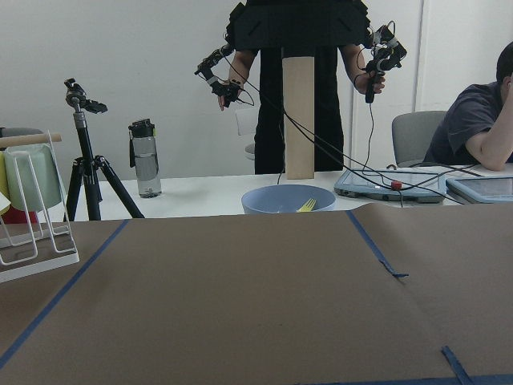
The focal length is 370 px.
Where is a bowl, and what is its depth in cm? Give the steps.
Location: (276, 198)
Opposite edges: (241, 200), (334, 196)
Span in pixels = √((334 - 241)² + (200 - 196)²) = 93 px
Actual span ≈ 19.6 cm
Distance from the camera = focal length × actual span / span in pixels = 370 × 19.6 / 93 = 78.0 cm
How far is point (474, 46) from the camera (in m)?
2.41
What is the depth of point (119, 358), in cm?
33.9
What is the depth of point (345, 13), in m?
1.12
